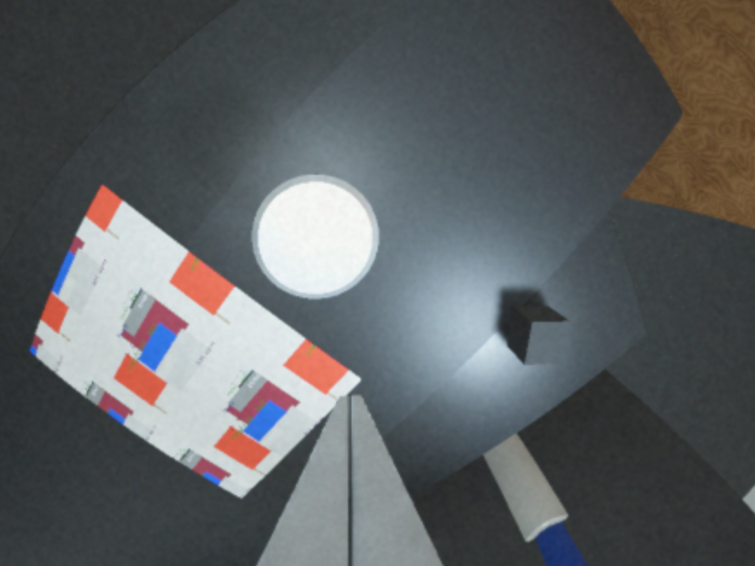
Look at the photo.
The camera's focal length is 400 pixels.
Q1. Figure out the distance from the fingertips to the surface at (239, 122). In inches, please. Return JSON.
A1. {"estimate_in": 10.0}

Q2. Alignment to the can at (316, 236), two components please: lateral and vertical. In inches, please. Return JSON. Use signs: + is left and down.
A2. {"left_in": 0.7, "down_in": -1.7}

Q3. Going 10 inches along the direction the fingers point: short of the sheet of paper at (180, 350) still? Return JSON.
A3. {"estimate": false}

Q4. Which of the cube at (537, 334) and the surface at (120, 468) sits nearer to my fingertips? Return JSON.
A4. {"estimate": "cube at (537, 334)"}

Q5. how far sideways is the sheet of paper at (180, 350) from the tool tip
In inches, please. Return JSON. Count left as positive.
A5. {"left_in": 6.2}

